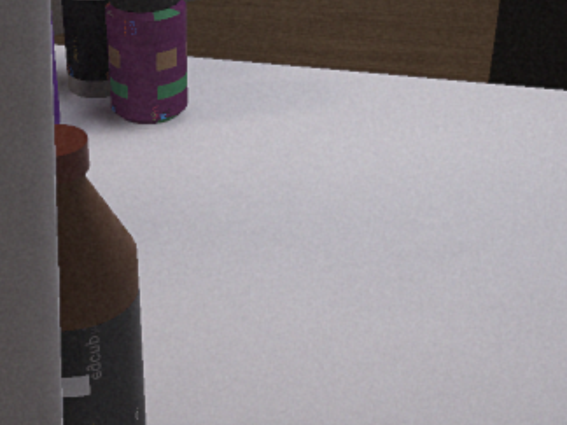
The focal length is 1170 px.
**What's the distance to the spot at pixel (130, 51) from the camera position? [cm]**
Looks like 88.0 centimeters.

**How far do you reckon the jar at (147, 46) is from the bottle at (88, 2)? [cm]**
Roughly 7.5 centimeters in a straight line.

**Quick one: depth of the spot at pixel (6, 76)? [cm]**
It's about 24.1 centimeters away.

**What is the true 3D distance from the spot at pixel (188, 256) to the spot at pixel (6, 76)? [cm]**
I'd say 51.6 centimeters.

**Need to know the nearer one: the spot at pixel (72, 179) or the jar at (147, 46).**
The spot at pixel (72, 179), it seems.

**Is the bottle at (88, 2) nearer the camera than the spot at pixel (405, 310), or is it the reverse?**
The spot at pixel (405, 310), by the look of it.

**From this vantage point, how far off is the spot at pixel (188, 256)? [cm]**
75.4 centimeters.

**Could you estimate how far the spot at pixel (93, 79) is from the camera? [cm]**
It's roughly 94.7 centimeters from the lens.

